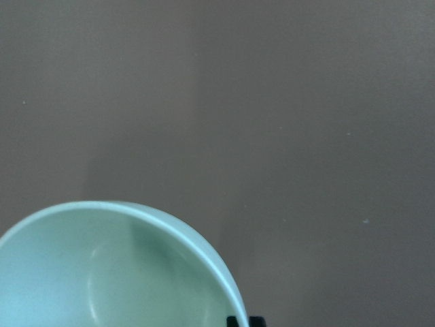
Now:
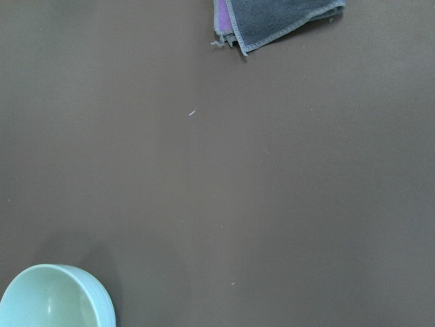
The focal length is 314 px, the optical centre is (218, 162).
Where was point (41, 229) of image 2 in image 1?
[65, 140]
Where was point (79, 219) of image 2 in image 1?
[120, 127]
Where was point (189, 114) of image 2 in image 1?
out of view
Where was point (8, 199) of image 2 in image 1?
[22, 102]
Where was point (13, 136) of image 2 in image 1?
[35, 20]
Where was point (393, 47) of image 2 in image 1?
out of view
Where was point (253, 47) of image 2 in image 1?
out of view
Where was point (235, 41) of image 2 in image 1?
out of view
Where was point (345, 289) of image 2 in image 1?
out of view
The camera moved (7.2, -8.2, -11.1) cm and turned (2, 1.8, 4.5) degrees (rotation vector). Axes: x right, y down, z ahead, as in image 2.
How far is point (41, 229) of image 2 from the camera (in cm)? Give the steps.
Match in image 1: (65, 140)
Lens distortion: small
With the camera's turn undone = (65, 140) rotated by (-2, -1.8, -4.5) degrees = (52, 163)
Shift in y = 163 − 229 = -66 px
Pixels from centre = 163 − 162 = 1 px
Depth = (focal length × move down − pixels from centre × move ahead) ÷ shift = (314 × (-8.2) − 1 × (-11.1)) ÷ (-66) = (-2574.8 − (-11.1)) ÷ (-66) = -2563.7 ÷ (-66) = 38.8 cm
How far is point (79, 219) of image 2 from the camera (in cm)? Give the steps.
Match in image 1: (120, 127)
Lens distortion: small
With the camera's turn undone = (120, 127) rotated by (-2, -1.8, -4.5) degrees = (107, 146)
Shift in y = 146 − 219 = -73 px
Pixels from centre = 146 − 162 = -16 px
Depth = (focal length × move down − pixels from centre × move ahead) ÷ shift = (314 × (-8.2) − (-16) × (-11.1)) ÷ (-73) = (-2574.8 − 177.6) ÷ (-73) = -2752.4 ÷ (-73) = 37.7 cm
